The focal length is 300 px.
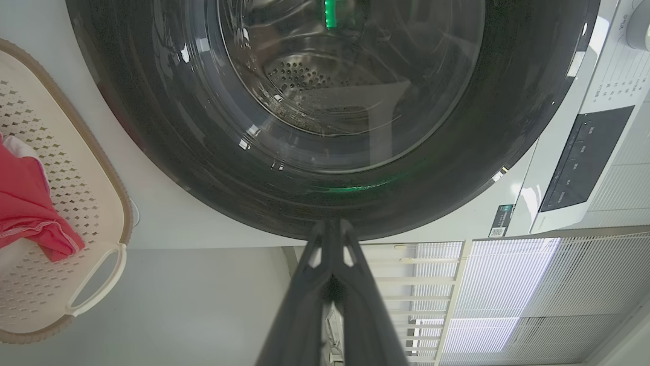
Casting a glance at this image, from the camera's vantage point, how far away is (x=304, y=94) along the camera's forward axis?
1.303ft

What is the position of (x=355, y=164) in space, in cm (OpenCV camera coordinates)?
(4.2, -2.6, 40.9)

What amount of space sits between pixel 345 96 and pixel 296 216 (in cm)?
17.4

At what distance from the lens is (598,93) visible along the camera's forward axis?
40.2cm

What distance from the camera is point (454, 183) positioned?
35.8 centimetres

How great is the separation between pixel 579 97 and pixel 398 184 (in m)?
0.288

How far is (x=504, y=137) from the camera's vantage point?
316 millimetres

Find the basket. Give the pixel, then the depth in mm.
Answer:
(109, 168), 401 mm

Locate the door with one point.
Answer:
[186, 168]

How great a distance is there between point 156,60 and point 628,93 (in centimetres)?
64.3

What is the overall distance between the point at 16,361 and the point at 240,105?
0.509m

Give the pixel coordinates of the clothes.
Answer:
[0,204]

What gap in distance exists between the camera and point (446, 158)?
0.360 meters

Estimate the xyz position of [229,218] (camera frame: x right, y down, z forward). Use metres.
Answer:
(-0.142, 0.052, 0.436)

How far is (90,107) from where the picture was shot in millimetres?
378

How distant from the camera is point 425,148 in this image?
14.76 inches

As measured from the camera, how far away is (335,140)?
1.343 ft
